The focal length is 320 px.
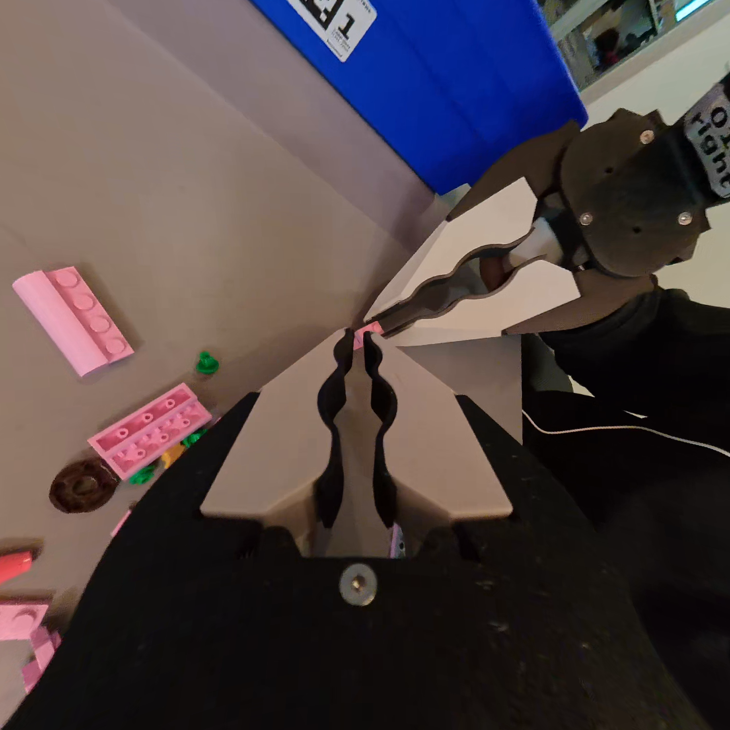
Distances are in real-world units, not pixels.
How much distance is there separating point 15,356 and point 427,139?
24.1cm

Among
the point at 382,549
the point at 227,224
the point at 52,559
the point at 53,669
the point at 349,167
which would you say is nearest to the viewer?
the point at 53,669

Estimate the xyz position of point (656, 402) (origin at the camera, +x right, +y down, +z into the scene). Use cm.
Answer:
(30.9, 4.0, 34.2)

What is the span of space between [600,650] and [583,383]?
1.511 ft

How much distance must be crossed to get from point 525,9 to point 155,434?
0.765ft

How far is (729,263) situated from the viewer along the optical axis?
1.80 meters

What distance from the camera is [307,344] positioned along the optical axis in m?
0.16

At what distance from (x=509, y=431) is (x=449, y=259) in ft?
0.61

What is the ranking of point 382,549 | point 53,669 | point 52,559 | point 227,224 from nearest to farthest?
point 53,669
point 52,559
point 227,224
point 382,549

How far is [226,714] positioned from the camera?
38 millimetres

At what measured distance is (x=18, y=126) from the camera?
104 millimetres

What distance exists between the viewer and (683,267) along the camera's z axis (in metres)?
1.93

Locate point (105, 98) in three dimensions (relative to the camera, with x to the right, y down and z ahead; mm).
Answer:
(-98, -100, 121)

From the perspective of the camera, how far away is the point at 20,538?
91mm

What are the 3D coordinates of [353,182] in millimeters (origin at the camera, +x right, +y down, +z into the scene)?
(-8, -114, 200)

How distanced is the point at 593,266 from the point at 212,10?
221 mm

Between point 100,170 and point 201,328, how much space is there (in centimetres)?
6.5

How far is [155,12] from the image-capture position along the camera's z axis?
137 mm

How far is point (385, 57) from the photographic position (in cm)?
17.7

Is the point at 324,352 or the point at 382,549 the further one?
the point at 382,549

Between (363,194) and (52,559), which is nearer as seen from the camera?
(52,559)

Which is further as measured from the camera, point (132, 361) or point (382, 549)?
point (382, 549)

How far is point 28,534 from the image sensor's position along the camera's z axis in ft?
0.30
